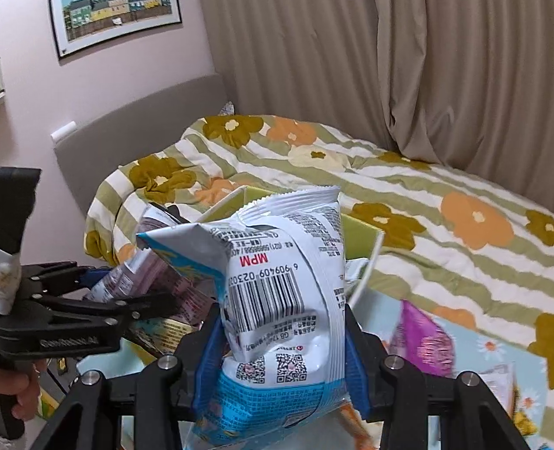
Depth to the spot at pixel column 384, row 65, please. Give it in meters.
0.920 m.
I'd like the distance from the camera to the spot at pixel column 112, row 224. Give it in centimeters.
84.8 cm.
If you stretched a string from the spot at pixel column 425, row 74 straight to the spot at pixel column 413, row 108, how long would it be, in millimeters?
170 mm.
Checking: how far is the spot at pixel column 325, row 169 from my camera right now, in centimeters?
98.7 cm.
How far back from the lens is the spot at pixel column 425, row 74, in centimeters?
87.4 cm.
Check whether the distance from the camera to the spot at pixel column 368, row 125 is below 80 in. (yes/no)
Yes.
